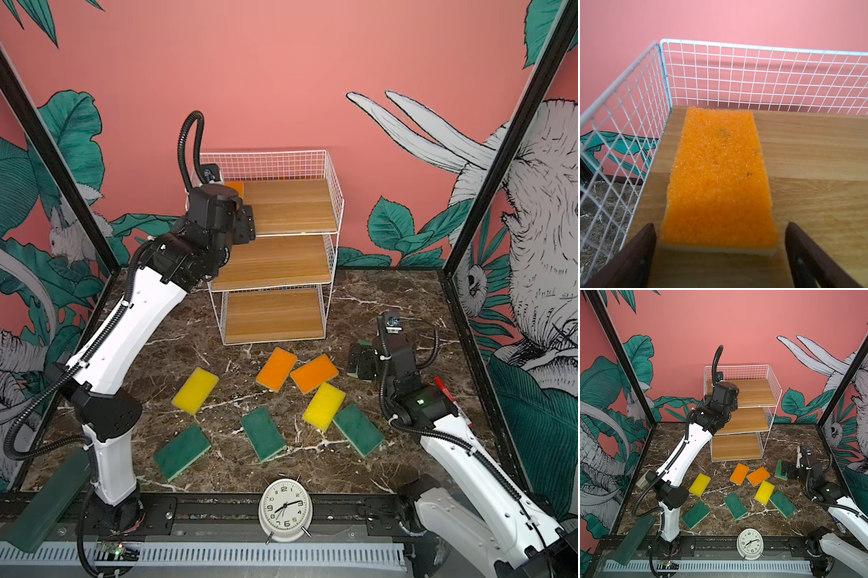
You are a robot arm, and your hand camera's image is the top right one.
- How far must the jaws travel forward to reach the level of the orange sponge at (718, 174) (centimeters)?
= 2.7
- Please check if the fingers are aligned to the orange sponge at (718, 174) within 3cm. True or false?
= True
